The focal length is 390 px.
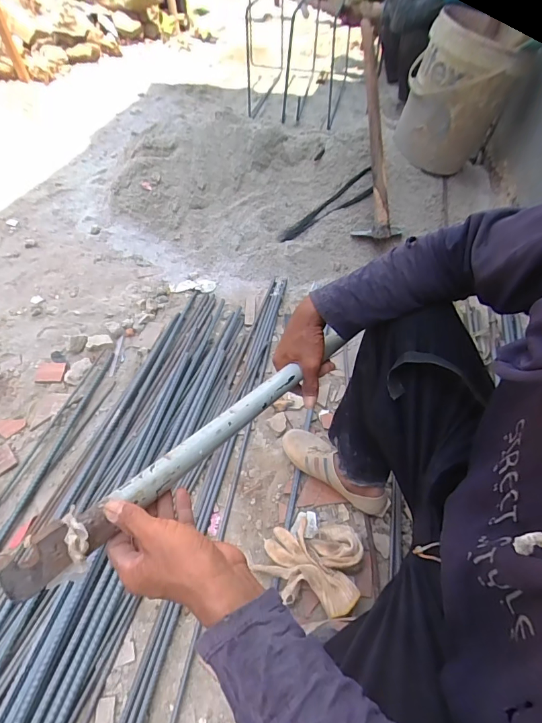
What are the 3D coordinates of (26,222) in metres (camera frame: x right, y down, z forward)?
(-0.965, -0.547, 1.533)

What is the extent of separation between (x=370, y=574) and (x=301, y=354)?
1.542ft

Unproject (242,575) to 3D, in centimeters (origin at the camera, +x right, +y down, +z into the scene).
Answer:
(-2.2, 16.8, 30.5)

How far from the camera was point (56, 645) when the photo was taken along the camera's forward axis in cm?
62.4

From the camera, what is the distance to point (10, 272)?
1303 millimetres

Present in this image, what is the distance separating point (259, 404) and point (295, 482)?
1.363 feet

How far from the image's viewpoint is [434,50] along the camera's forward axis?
1.347 metres

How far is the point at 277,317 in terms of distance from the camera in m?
1.200

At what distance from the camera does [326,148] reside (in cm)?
146.6

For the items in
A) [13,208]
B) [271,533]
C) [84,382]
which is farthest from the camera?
[13,208]

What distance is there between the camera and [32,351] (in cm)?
107.3

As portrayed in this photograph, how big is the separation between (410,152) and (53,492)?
162.8 cm

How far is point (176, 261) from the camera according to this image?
4.464 feet

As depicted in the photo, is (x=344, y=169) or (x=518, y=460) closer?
(x=518, y=460)

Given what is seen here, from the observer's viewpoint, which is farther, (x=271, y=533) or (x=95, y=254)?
(x=95, y=254)

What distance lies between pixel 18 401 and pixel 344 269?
1046mm

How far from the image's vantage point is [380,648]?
39.4 centimetres

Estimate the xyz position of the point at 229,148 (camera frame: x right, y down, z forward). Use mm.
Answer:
(-156, -796, 1456)

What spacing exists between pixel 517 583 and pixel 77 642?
0.699m

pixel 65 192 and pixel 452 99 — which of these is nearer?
pixel 452 99

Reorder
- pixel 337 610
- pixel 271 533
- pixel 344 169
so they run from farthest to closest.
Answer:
1. pixel 344 169
2. pixel 271 533
3. pixel 337 610

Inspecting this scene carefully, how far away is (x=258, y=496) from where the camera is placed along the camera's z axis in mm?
813

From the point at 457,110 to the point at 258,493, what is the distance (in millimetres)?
1435
